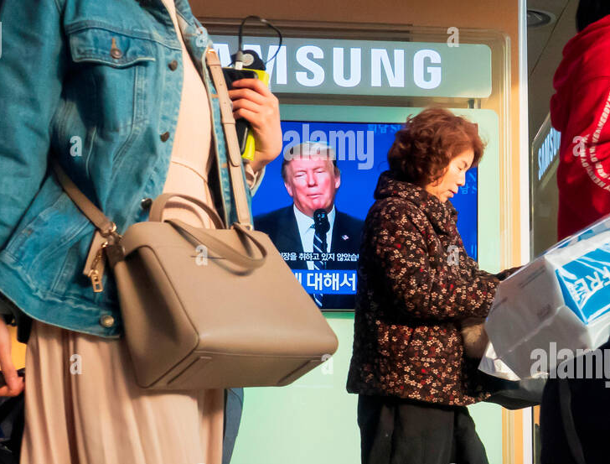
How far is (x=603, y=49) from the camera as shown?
2.52 meters

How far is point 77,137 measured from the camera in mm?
1873

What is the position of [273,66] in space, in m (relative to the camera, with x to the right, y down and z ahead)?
(-0.14, -0.73, 5.10)

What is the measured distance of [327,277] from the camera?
5023 millimetres

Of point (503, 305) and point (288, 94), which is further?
point (288, 94)

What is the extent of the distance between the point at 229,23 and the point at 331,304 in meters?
1.37

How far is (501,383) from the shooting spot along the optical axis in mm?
3151

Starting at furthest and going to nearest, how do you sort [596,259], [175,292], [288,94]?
[288,94], [596,259], [175,292]

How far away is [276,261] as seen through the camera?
1895mm

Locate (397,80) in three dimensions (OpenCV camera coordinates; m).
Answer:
(0.42, -0.68, 5.18)

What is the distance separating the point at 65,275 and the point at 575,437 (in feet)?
3.47

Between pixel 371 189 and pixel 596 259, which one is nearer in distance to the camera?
pixel 596 259

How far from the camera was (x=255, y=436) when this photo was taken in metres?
4.99

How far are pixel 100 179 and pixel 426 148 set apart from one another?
169 cm

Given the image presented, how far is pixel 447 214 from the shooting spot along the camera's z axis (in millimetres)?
3331

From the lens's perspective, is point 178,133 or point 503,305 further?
point 503,305

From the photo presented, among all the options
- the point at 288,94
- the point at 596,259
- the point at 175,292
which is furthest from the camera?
the point at 288,94

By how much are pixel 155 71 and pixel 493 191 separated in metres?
3.46

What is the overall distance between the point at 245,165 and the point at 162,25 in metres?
0.31

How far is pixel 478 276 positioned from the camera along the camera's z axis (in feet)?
10.7

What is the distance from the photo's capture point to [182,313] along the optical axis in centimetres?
168

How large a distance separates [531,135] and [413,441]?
523 inches

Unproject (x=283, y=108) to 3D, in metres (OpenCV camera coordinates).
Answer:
(-0.10, -0.55, 5.10)
